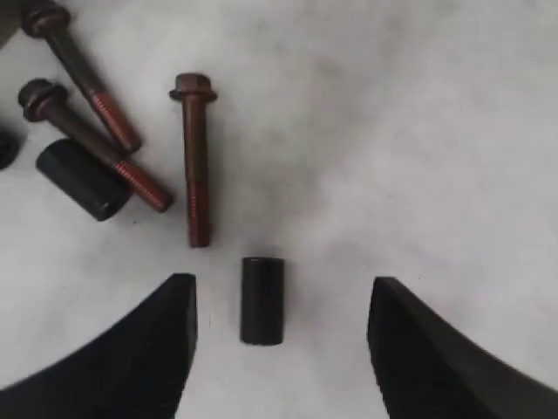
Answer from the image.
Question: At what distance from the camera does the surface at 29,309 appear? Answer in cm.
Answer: about 17.8 cm

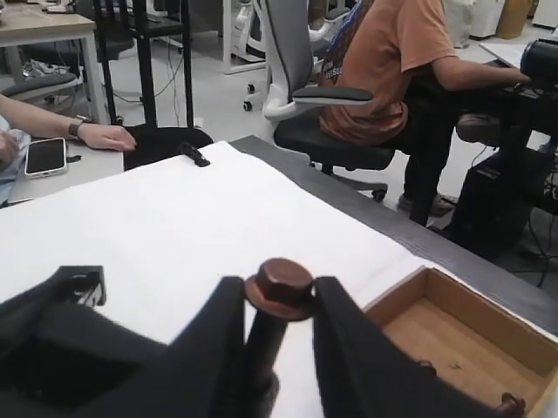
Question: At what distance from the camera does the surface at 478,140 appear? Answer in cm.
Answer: about 157.3 cm

